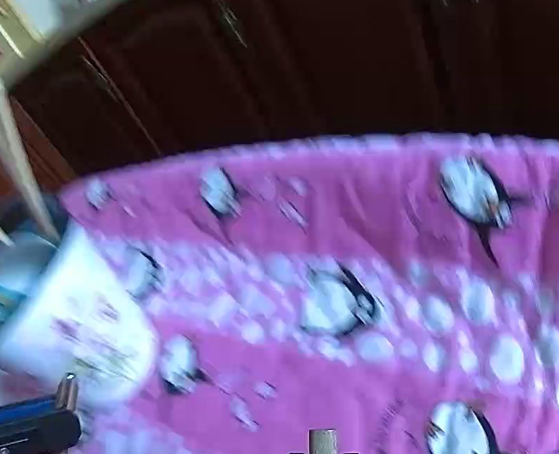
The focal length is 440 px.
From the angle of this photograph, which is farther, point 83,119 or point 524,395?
point 83,119

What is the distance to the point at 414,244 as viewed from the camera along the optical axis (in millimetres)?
246

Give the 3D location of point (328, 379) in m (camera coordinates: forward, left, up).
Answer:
(0.226, -0.027, -0.083)

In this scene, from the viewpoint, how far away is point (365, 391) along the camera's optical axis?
8.35 inches

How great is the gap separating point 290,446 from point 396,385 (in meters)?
0.064

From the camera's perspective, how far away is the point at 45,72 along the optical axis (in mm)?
1046

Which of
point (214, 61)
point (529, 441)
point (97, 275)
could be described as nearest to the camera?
point (529, 441)

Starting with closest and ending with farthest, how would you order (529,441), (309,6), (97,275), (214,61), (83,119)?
(529,441) < (97,275) < (309,6) < (214,61) < (83,119)

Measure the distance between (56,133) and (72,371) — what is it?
1.193 m

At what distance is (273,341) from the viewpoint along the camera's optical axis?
0.263 m

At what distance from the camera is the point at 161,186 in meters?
0.387

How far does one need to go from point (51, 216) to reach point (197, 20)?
734mm

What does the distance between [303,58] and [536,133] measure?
478 mm

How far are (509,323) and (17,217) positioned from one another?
0.332 m

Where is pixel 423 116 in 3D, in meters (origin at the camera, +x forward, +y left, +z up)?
(0.844, -0.283, 0.241)

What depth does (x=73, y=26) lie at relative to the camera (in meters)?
0.913

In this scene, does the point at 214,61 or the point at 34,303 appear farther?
the point at 214,61

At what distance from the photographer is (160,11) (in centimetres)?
84.5

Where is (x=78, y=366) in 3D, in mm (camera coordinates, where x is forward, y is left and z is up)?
(253, 133, -82)

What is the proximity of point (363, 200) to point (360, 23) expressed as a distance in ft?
2.020

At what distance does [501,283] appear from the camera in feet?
0.696

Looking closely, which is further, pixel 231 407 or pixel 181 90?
pixel 181 90

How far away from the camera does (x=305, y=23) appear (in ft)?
2.576
